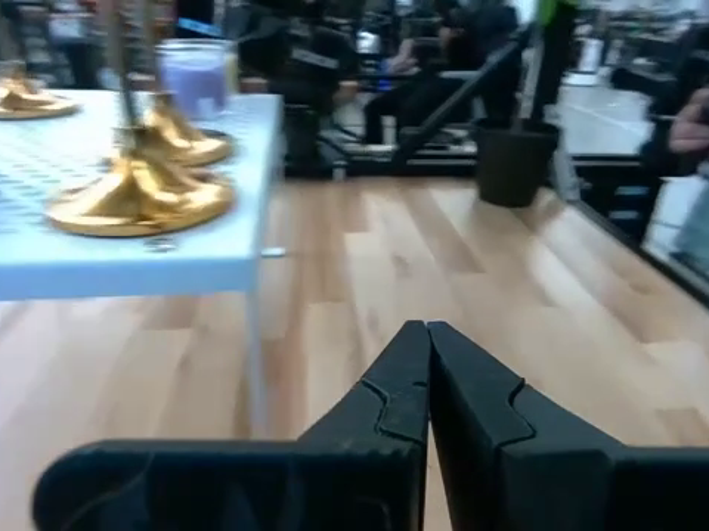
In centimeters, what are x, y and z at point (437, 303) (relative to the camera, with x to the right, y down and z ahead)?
(7.0, 3.1, 39.5)

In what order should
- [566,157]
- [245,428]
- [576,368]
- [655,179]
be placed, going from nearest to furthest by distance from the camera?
[245,428] < [576,368] < [566,157] < [655,179]

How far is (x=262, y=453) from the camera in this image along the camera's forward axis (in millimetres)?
36

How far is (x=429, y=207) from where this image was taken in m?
0.573

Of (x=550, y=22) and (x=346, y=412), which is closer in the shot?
(x=346, y=412)

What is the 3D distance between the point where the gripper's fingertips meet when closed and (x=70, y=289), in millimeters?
115

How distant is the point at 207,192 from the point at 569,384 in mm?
263

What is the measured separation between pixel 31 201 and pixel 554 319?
349mm

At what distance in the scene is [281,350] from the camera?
339mm

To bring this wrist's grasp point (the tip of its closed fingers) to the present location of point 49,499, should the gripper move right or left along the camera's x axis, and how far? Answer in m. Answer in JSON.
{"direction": "left", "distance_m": 0.040}

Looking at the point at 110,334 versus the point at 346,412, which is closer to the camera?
the point at 346,412

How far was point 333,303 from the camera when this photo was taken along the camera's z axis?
392 millimetres

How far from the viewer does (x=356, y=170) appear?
66.1 cm

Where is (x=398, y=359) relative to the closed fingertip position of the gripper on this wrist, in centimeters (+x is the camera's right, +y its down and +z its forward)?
(-0.9, -0.3, -2.4)

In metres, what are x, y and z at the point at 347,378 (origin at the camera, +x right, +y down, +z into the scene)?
(-0.004, 0.075, 0.316)

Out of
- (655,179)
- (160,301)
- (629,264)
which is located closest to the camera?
(160,301)

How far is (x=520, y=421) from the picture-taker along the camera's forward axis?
0.205 feet

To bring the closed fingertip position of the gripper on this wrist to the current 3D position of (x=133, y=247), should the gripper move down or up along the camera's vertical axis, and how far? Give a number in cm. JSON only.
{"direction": "up", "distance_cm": 2.6}

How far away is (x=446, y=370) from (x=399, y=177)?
599mm

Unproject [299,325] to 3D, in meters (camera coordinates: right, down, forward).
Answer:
(-0.041, 0.045, 0.365)

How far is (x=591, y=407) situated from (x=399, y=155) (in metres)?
0.480

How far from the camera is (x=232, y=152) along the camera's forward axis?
237 millimetres

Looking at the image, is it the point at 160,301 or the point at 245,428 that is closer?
the point at 245,428

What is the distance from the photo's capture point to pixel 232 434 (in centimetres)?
27.6

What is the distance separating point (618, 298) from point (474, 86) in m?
0.365

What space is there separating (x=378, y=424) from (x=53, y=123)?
285 mm

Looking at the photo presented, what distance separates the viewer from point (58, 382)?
30.9 cm
